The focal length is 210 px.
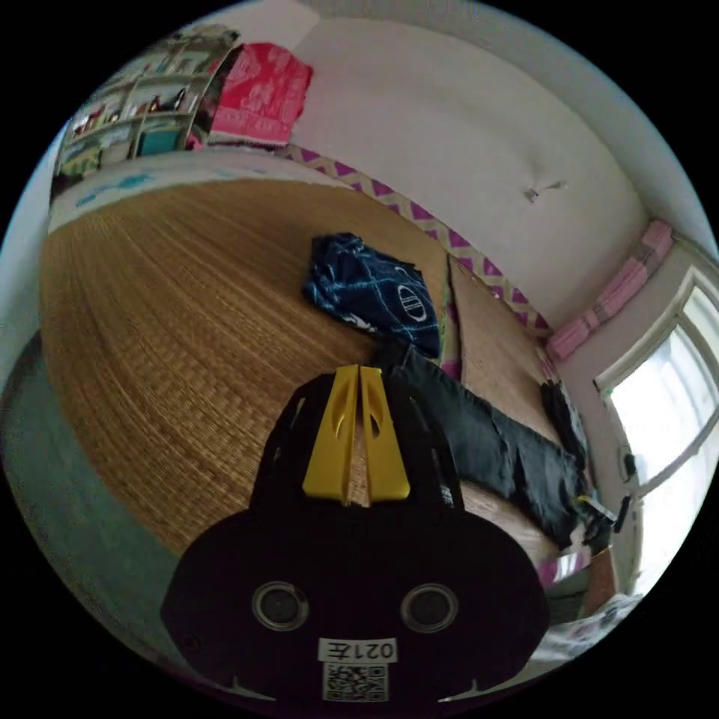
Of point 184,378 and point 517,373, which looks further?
point 517,373

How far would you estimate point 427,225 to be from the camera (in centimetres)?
168.3

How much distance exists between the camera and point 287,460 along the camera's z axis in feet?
0.226

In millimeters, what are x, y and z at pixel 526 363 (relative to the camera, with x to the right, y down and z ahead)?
(930, -15, 988)

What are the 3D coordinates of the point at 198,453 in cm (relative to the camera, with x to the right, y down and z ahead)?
(-16.1, 8.5, 16.0)

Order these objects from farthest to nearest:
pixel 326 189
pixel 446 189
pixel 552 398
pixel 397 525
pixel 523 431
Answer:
pixel 446 189 > pixel 326 189 > pixel 552 398 > pixel 523 431 > pixel 397 525

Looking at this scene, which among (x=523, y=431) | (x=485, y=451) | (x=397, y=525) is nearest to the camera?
(x=397, y=525)

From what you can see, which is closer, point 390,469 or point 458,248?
point 390,469

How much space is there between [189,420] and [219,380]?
0.192ft

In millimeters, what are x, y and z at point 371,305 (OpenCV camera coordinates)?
(17, -115, 396)

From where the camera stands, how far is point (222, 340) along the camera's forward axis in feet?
0.792

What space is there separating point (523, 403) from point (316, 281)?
785mm

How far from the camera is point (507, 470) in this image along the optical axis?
1.241 feet

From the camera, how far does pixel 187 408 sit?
176 millimetres

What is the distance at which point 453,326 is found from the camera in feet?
2.210

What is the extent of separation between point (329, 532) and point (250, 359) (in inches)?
9.80

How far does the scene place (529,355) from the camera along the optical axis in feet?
3.734

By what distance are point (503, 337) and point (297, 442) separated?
3.965 ft

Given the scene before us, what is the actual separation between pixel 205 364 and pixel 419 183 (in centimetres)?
218.4

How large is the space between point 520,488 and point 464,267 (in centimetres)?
184.1

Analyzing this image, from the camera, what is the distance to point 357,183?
1.578 m

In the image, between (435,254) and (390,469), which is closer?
(390,469)

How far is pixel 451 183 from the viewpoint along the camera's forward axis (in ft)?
4.495
